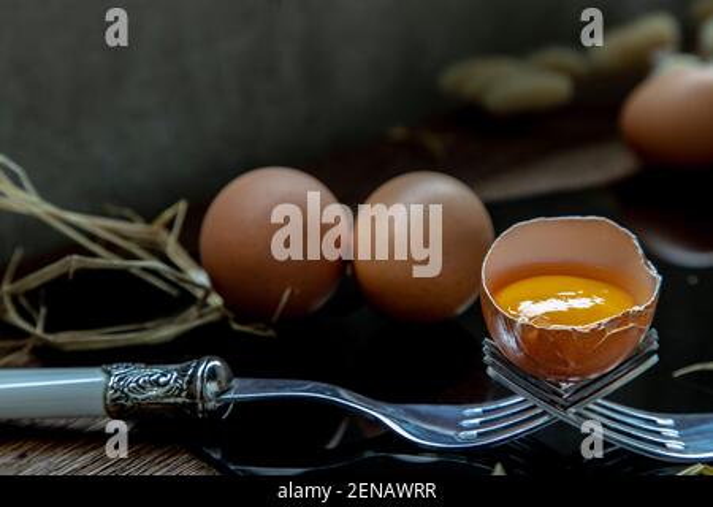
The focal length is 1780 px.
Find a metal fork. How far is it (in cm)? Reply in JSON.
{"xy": [409, 414], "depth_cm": 48.6}
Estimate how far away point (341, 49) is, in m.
0.673
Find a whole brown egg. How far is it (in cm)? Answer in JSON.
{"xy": [255, 249], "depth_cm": 52.1}
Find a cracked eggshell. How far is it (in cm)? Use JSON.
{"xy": [582, 259], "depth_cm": 49.7}
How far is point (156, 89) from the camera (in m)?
0.626
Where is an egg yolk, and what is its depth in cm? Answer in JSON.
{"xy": [563, 300], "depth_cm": 48.2}
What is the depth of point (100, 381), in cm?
48.3
